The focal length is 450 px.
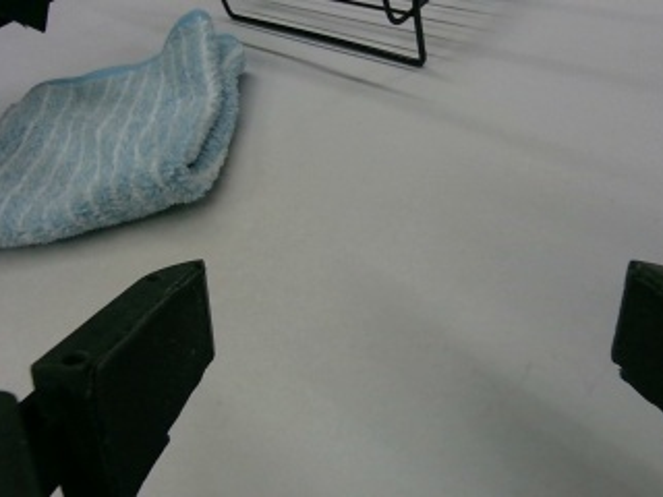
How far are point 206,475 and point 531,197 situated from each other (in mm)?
160

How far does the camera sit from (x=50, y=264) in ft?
0.781

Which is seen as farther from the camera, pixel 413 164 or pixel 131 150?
pixel 131 150

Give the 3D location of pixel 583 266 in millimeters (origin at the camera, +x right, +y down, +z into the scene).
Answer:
(92, 7, 157)

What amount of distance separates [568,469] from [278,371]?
98 mm

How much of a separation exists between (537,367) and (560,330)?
16 mm

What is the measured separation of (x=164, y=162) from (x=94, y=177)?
4.3cm

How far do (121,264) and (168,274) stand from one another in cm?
15.4

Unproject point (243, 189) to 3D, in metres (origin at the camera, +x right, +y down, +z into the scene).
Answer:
(-0.044, -0.030, 0.235)

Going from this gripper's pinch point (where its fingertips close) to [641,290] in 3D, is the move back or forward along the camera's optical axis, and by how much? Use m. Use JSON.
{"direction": "back", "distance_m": 0.031}

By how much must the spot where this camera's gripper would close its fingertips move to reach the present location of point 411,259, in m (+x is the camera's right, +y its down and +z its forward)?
(0.014, -0.002, 0.068)

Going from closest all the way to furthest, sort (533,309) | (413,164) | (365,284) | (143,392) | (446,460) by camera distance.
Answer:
1. (143,392)
2. (446,460)
3. (533,309)
4. (365,284)
5. (413,164)

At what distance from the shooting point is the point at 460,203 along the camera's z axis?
0.625 ft

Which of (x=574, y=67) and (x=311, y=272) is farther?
(x=574, y=67)

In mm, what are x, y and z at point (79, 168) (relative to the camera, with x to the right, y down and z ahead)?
(-134, -43, 252)

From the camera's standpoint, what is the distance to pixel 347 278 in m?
0.183

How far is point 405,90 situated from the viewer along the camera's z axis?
0.830 ft

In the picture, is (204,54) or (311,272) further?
(204,54)

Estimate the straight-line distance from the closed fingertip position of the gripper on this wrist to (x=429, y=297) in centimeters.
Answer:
6.0

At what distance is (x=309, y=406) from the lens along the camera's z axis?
0.504 ft

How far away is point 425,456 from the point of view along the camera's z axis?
0.439 ft

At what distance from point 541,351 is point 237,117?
219 millimetres

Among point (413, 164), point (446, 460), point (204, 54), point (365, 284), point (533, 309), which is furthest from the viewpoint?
point (204, 54)

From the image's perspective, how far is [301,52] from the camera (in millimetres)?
311

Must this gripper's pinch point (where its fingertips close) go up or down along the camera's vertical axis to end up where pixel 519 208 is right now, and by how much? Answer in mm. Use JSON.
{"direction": "up", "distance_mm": 23}

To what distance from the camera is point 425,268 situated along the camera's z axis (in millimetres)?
175

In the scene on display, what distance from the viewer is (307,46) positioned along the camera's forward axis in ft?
1.031
